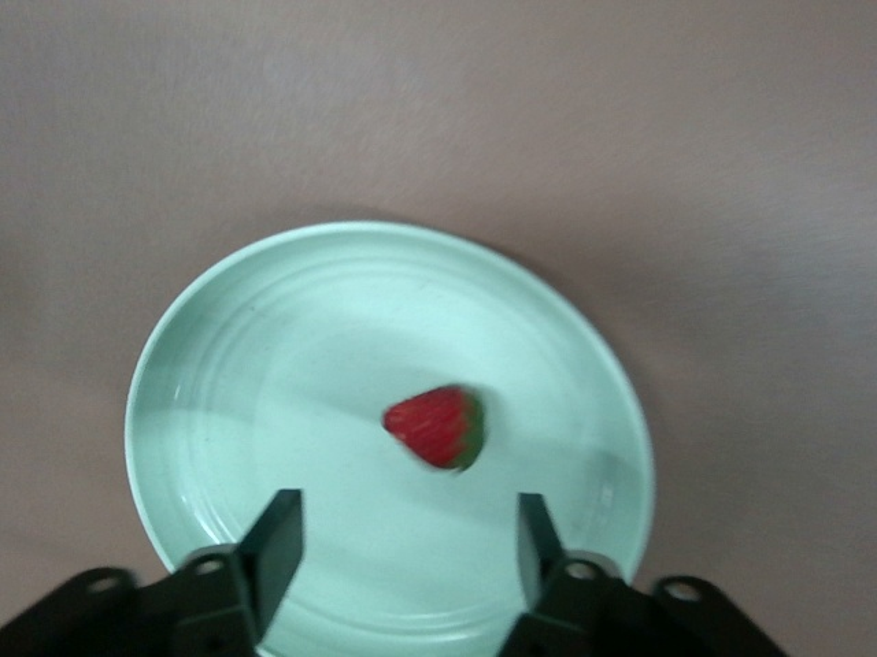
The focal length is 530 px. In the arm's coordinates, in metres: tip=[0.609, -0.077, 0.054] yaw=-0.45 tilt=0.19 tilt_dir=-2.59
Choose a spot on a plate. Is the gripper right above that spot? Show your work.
Plate: pixel (276, 363)
Going straight down, the gripper lands at: (426, 470)
Offset right in the image: about -0.060 m
Offset up in the image: about 0.040 m
Image right, in the arm's axes = (cos(yaw), sin(yaw)) = (cos(-0.45), sin(-0.45)) = (0.900, -0.435)
Image up, in the arm's axes = (-sin(yaw), cos(yaw)) = (0.435, 0.900)
Move = offset right * image right + offset up * image up = -0.060 * (0.900, -0.435) + 0.040 * (0.435, 0.900) = (-0.037, 0.062) m
New position = tip + move = (0.609, -0.077) + (-0.037, 0.062) = (0.572, -0.015) m
Distance to move = sqrt((-0.037)^2 + 0.062^2) = 0.072 m
Lined up (within 0.02 m)? 0.072 >= 0.02, so no
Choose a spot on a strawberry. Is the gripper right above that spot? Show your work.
Strawberry: pixel (440, 423)
Going straight down, the gripper lands at: (426, 470)
Offset right in the image: about 0.007 m
Offset up in the image: about 0.021 m
Image right, in the arm's axes = (cos(yaw), sin(yaw)) = (cos(-0.45), sin(-0.45)) = (0.900, -0.435)
Image up, in the arm's axes = (-sin(yaw), cos(yaw)) = (0.435, 0.900)
Move = offset right * image right + offset up * image up = 0.007 * (0.900, -0.435) + 0.021 * (0.435, 0.900) = (0.015, 0.016) m
New position = tip + move = (0.609, -0.077) + (0.015, 0.016) = (0.624, -0.061) m
Distance to move = sqrt(0.015^2 + 0.016^2) = 0.022 m
Lined up (within 0.02 m)? 0.022 >= 0.02, so no
